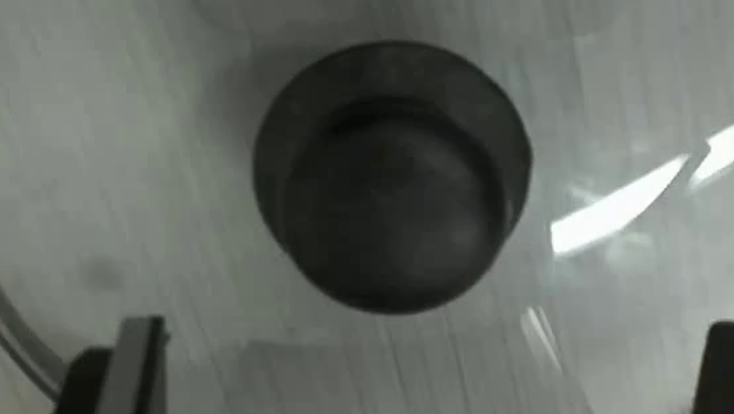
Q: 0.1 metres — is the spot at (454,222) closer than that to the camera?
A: no
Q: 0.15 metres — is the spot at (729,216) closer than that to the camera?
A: no
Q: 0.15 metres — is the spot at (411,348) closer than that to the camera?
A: no
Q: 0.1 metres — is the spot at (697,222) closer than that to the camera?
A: no
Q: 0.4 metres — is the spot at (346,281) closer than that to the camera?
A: yes
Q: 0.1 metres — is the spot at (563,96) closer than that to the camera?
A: no
